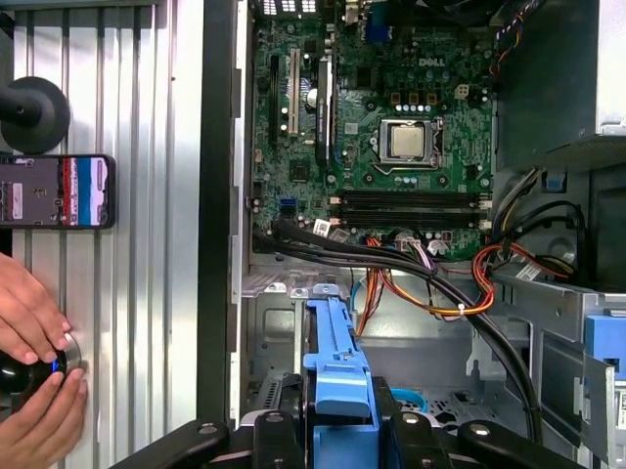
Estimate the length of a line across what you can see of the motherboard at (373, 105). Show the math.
Physical size: about 21.4 cm
Endpoints: (369, 234), (376, 21)
Size in the image = sqrt((376 - 369)^2 + (234 - 21)^2) = 213 px
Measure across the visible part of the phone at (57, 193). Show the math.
Physical size: about 7.7 cm
Endpoints: (57, 155), (57, 228)
Size in the image = 228 - 155 = 73 px
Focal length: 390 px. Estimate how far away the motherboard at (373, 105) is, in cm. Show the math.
Distance from the camera = focal length * physical size / size in the image = 390 * 21.4 / 213 = 39.2 cm
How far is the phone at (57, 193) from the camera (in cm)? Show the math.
Distance from the camera = focal length * physical size / size in the image = 390 * 7.7 / 73 = 41.1 cm
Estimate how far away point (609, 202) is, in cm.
37.1
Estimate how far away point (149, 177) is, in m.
0.42
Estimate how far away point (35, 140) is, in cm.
41.6
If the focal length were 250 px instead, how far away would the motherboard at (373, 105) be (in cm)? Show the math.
Distance from the camera = focal length * physical size / size in the image = 250 * 21.4 / 213 = 25.1 cm
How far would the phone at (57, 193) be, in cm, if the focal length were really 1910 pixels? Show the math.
Distance from the camera = focal length * physical size / size in the image = 1910 * 7.7 / 73 = 201.5 cm
